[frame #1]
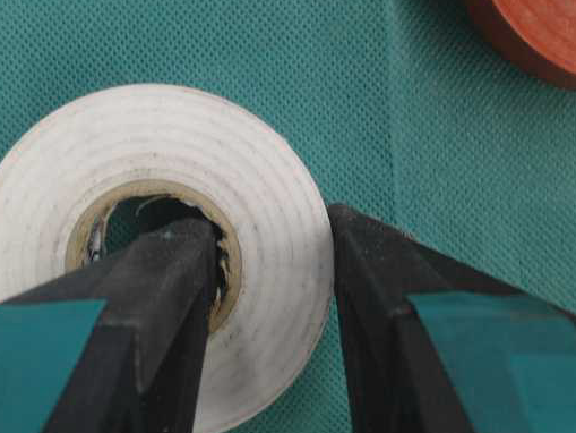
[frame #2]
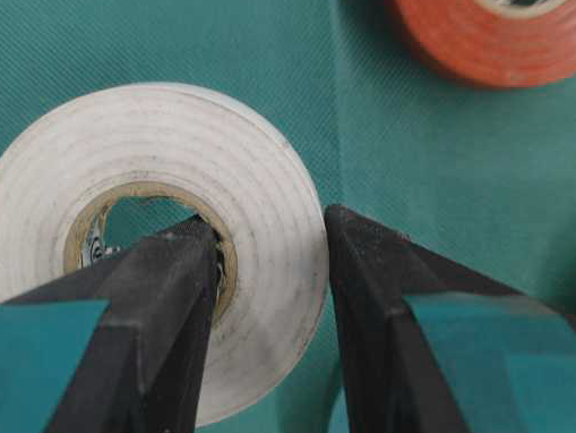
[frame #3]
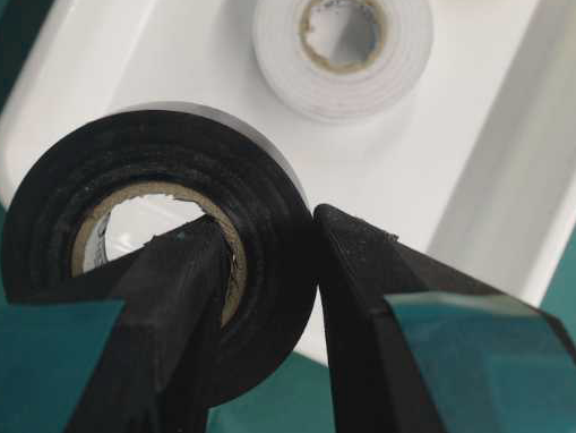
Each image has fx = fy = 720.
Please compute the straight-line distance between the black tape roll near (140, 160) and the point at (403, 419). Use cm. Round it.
8 cm
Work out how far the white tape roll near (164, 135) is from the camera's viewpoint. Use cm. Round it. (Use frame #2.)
13 cm
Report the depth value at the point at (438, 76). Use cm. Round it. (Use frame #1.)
16 cm
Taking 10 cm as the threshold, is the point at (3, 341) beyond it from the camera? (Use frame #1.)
no
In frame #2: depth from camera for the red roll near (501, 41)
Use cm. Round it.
21 cm
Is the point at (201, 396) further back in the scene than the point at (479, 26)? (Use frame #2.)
no
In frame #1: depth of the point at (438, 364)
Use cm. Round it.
8 cm
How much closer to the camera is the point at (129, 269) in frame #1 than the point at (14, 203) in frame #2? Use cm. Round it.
3 cm
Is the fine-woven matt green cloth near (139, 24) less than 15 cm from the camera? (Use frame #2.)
no
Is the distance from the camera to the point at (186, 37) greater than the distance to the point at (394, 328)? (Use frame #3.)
yes
